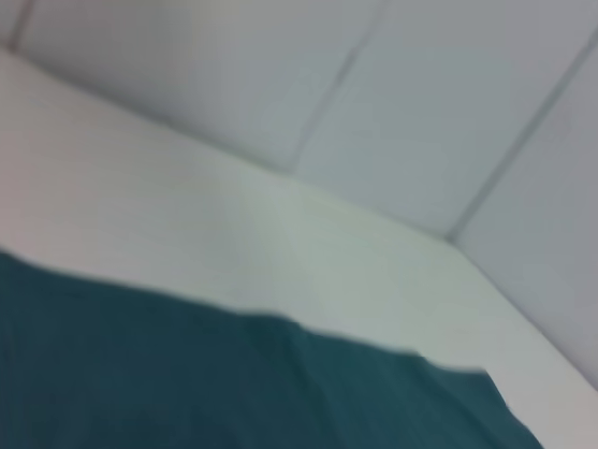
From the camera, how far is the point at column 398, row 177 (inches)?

That's 42.4 in.

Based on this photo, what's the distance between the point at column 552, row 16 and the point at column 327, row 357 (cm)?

approx 73.1 cm

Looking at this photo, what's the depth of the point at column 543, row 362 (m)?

Approximately 0.898 m.

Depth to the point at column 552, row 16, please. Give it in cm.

Somewhere near 102.5 cm.

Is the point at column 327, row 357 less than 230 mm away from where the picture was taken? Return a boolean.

False

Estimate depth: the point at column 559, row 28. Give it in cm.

The depth is 104.3 cm.

